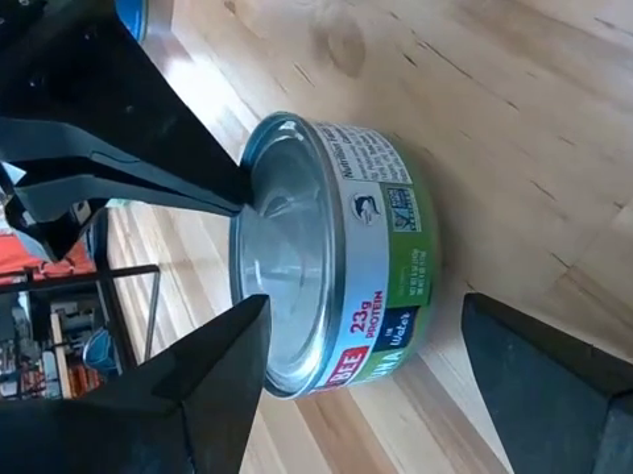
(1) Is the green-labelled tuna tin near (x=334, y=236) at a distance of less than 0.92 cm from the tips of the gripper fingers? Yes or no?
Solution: no
